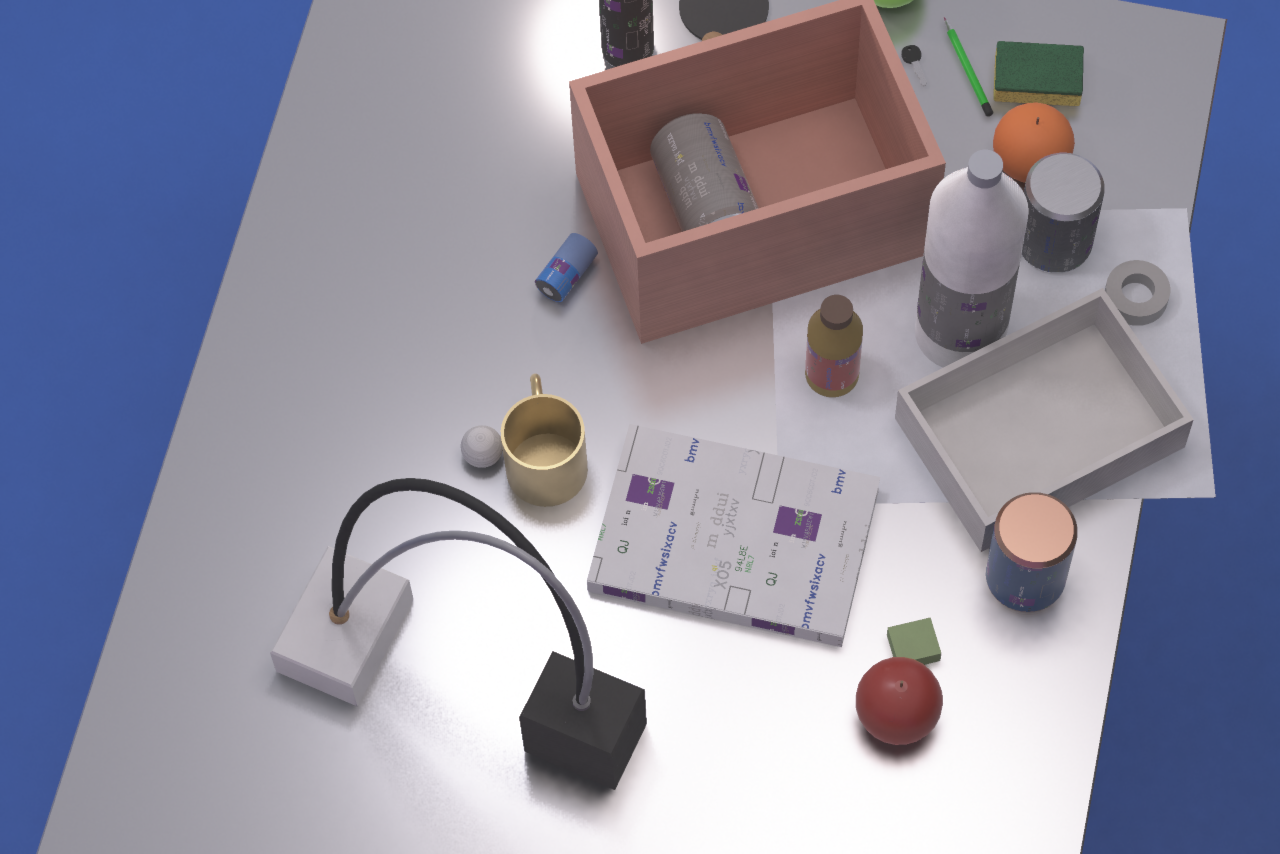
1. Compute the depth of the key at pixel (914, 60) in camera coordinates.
The depth is 3.13 m.
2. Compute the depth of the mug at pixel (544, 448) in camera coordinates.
The depth is 2.96 m.
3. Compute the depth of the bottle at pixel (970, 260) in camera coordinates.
The depth is 2.79 m.
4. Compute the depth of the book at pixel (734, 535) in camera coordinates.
The depth is 2.89 m.
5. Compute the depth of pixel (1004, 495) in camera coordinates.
The depth is 2.92 m.
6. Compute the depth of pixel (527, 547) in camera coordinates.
The depth is 2.64 m.
